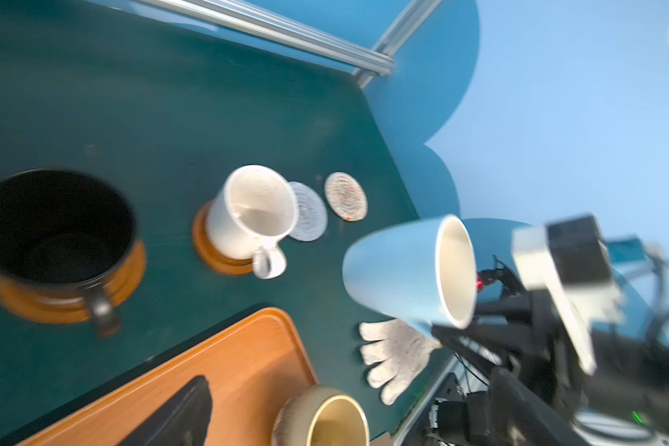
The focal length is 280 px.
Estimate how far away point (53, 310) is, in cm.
24.9
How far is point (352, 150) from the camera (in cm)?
64.2
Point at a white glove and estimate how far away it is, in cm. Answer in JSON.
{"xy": [401, 349], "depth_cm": 51.6}
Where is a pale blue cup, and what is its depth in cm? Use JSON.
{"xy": [409, 268], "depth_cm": 22.0}
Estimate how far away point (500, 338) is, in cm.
22.2
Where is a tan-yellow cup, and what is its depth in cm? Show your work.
Pixel: (330, 409)
Opposite edges: (277, 415), (364, 415)
Apparent size = 364 - 277 = 87 px
Actual size ≈ 9.9 cm
Distance = focal length · actual size / apparent size = 280 · 9.9 / 87 = 31.9 cm
